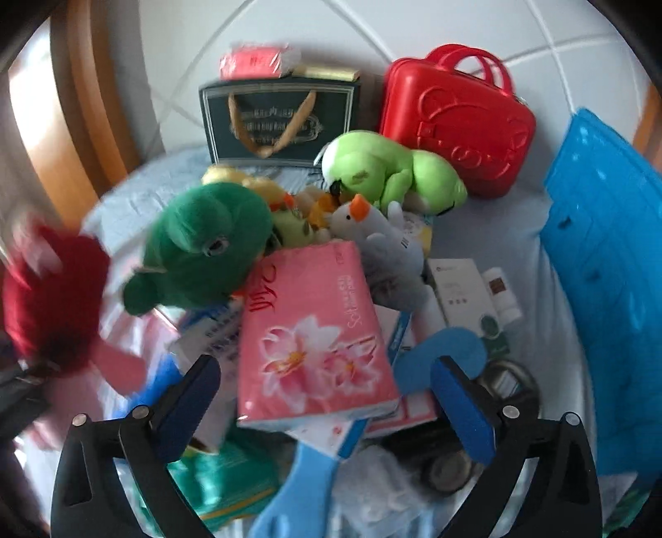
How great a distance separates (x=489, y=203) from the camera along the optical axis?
15.47 inches

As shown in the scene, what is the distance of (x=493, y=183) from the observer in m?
0.38

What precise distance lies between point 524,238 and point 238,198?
45.0cm

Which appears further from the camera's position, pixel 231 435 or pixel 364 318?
pixel 231 435

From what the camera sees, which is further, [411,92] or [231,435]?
[411,92]

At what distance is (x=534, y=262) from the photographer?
1.031 ft

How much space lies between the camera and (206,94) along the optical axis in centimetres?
29.4

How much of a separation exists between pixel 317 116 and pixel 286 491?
44.3cm

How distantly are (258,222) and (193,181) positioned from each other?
0.34 m

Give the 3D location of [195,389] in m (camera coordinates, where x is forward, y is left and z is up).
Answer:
(0.079, 0.048, -0.040)

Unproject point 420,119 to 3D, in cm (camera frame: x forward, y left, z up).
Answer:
(30.5, -14.1, 24.0)

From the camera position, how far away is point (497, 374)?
0.19 m

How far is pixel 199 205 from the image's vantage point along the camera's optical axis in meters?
0.12

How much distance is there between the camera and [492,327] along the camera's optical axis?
0.22 metres

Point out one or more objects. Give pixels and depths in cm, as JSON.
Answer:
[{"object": "pink tissue pack", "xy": [314, 331], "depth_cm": 12.1}]

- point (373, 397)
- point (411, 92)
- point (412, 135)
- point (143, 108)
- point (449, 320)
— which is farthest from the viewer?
point (143, 108)

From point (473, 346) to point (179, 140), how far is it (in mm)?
694

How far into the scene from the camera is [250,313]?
0.435 feet
